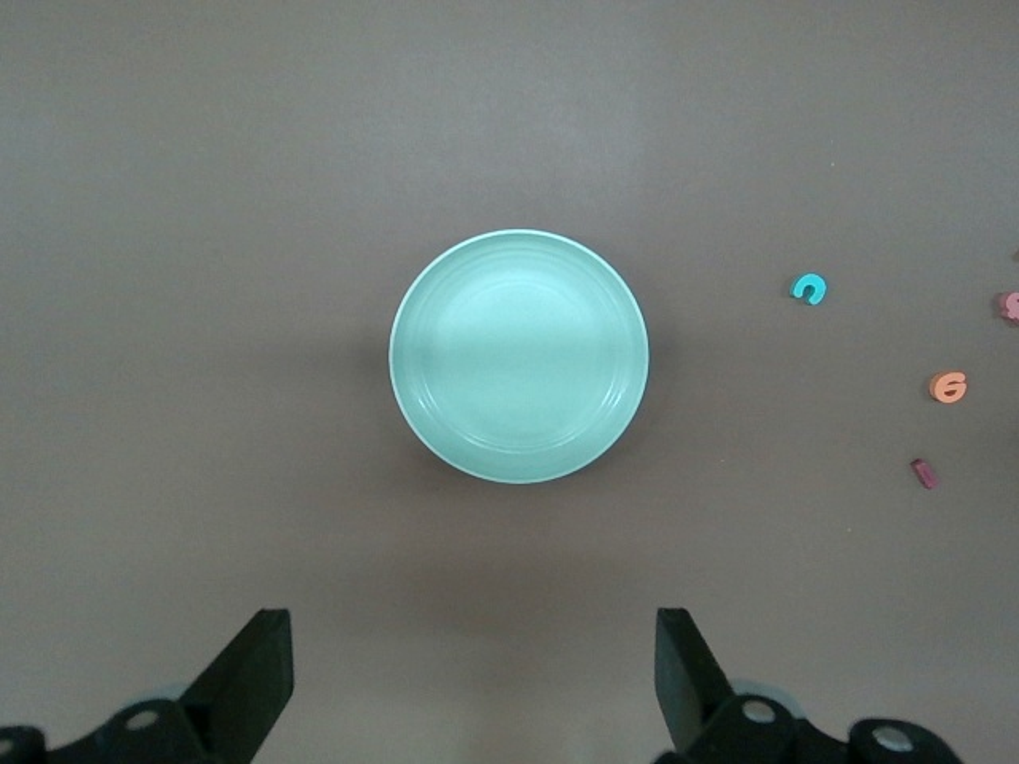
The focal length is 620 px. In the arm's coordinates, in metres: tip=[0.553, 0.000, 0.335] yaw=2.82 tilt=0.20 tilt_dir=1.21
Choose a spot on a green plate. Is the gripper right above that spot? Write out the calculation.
Green plate: at (518, 343)
Going straight down, the gripper lands at: (503, 347)
Gap right in the image ≈ 0.011 m
Gap up in the image ≈ 0.004 m
Image right, in the arm's axes = (cos(yaw), sin(yaw)) = (cos(2.82), sin(2.82)) = (-0.949, 0.316)
Image up, in the arm's axes = (-sin(yaw), cos(yaw)) = (-0.316, -0.949)
Move = gap right × image right + gap up × image up = 0.011 × (-0.949, 0.316) + 0.004 × (-0.316, -0.949) = (-0.012, 0.000) m
New position = tip + move = (0.553, 0.000) + (-0.012, 0.000) = (0.541, 0.000) m
Length of the move = √((-0.012)² + 0.000²) = 0.012 m
Lined up (within 0.02 m)? 0.012 < 0.02, so yes
